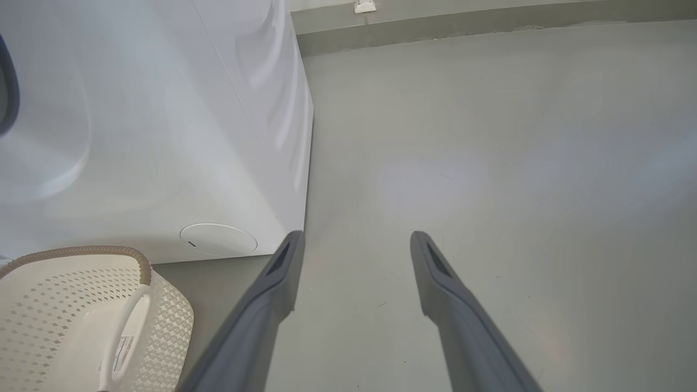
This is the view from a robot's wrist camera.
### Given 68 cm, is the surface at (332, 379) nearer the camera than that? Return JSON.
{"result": true}

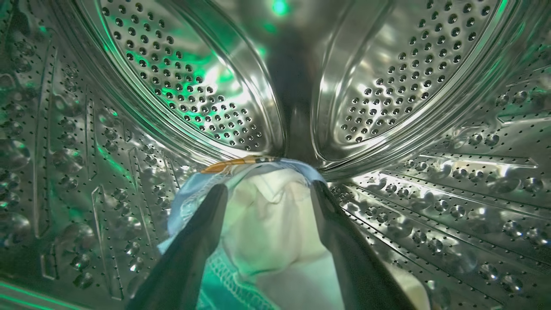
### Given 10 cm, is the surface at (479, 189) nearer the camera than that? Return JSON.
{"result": false}

